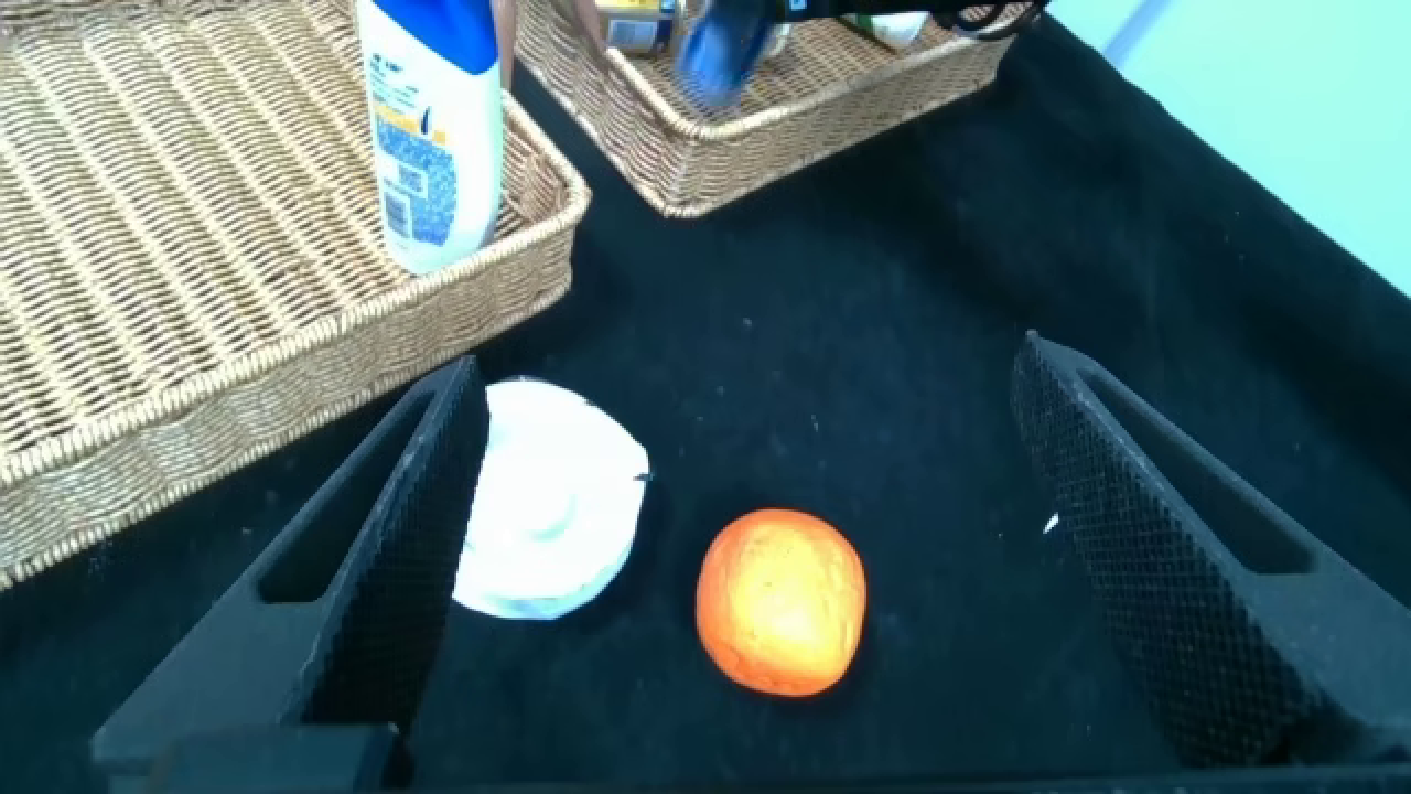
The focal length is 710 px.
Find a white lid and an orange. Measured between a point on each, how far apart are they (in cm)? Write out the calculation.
White lid: pixel (561, 488), depth ≈ 32.1 cm
Orange: pixel (781, 587), depth ≈ 27.7 cm
Gap in the image plane ≈ 9.9 cm
Depth gap = 32.1 - 27.7 = 4.4 cm
Straight-line distance = √(gap in the image plane² + depth gap²) = √(9.9² + 4.4²) = 10.8 cm
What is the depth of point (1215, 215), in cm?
60.6
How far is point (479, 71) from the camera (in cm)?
27.7
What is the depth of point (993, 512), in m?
0.397
